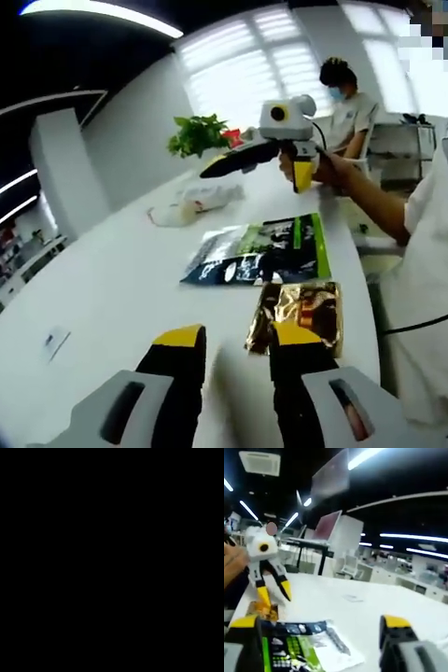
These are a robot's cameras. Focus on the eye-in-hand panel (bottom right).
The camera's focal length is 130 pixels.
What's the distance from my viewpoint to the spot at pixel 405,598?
Its depth is about 595 millimeters.
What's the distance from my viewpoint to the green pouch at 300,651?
Its depth is about 130 millimeters.
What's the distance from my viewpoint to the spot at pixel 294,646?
Its depth is about 137 millimeters.
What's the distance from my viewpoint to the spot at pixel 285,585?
Its depth is about 268 millimeters.
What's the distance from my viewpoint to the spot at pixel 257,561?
Its depth is about 271 millimeters.
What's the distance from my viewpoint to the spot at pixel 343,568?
Its depth is about 3350 millimeters.
